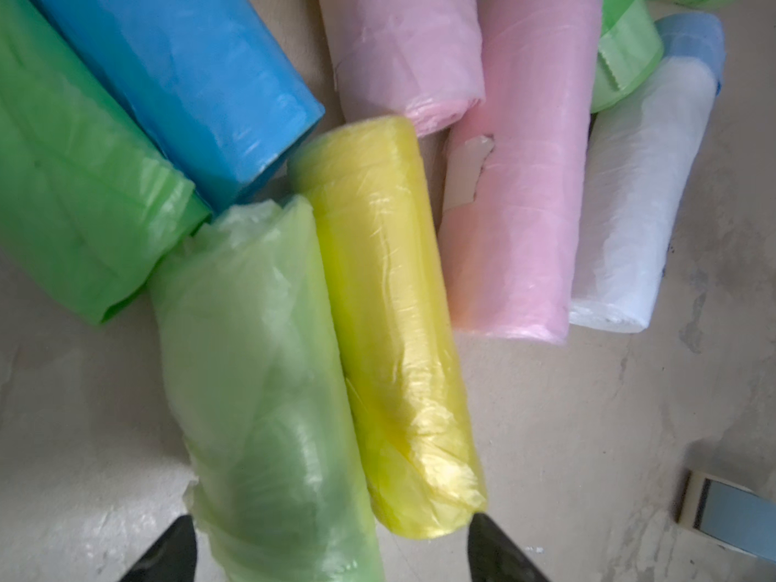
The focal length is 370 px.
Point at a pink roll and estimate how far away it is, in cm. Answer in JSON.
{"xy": [518, 140], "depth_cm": 13.3}
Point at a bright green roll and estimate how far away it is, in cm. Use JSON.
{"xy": [632, 46], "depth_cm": 15.9}
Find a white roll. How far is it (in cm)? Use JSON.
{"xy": [646, 136], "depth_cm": 17.2}
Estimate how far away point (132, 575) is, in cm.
7.3
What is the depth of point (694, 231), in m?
0.255
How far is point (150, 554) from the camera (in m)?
0.078
